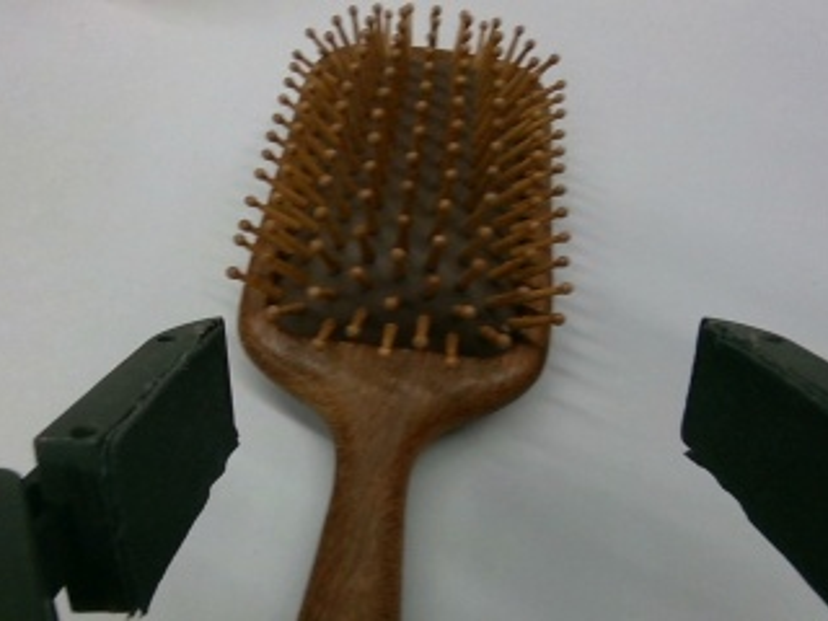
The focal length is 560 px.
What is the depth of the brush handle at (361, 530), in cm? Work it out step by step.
Actual size ~ 1.7 cm
Edges: (324, 527), (402, 535)
Apparent size = sqrt((402 - 324)**2 + (535 - 527)**2) = 78 px
Depth = focal length * actual size / apparent size = 560 * 1.7 / 78 = 12.2 cm
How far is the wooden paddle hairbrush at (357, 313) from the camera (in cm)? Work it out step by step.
Actual size ~ 8.0 cm
Edges: (238, 318), (548, 306)
Apparent size = sqrt((548 - 238)**2 + (318 - 306)**2) = 310 px
Depth = focal length * actual size / apparent size = 560 * 8.0 / 310 = 14.5 cm
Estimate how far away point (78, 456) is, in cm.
6.0
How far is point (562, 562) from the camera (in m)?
0.134
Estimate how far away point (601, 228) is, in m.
0.182
